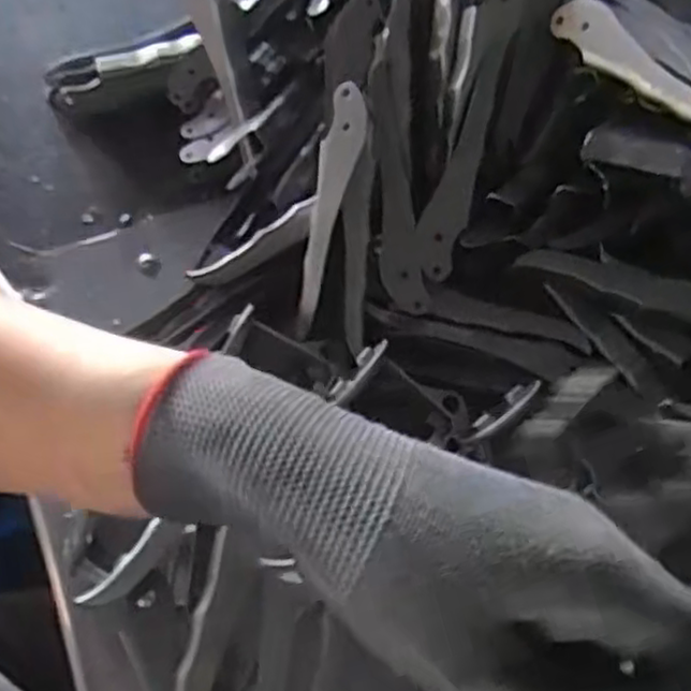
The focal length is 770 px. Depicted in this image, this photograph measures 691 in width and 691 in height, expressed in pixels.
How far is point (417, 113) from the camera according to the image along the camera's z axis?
0.408 m

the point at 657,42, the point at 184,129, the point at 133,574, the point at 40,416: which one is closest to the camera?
the point at 40,416

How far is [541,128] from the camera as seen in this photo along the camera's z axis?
39.7 centimetres

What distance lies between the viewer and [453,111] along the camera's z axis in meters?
0.394

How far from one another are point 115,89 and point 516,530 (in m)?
0.398

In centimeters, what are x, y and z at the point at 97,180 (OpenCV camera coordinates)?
(-15.0, -9.8, 46.1)

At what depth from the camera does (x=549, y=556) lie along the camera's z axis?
183mm

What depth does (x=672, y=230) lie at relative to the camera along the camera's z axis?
14.87 inches

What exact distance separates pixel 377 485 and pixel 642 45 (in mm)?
269

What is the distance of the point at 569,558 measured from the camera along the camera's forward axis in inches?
7.21

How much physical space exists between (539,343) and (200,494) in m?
0.228

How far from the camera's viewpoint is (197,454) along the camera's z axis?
201 mm

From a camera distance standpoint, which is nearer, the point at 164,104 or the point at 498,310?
the point at 498,310

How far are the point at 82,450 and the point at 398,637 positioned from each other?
0.341 feet

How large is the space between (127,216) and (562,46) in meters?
0.255

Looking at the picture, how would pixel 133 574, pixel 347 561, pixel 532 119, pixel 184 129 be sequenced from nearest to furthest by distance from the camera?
pixel 347 561 < pixel 133 574 < pixel 532 119 < pixel 184 129

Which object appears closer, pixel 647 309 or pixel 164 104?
pixel 647 309

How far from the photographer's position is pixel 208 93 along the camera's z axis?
0.471 metres

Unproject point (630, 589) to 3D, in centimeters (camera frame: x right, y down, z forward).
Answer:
(6.9, 6.0, 18.5)

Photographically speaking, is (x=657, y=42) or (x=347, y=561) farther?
(x=657, y=42)

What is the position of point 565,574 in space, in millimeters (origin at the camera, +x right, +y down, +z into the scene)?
(53, 55, 182)

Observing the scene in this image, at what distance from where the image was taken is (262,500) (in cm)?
19.6

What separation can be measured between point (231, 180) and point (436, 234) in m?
0.127
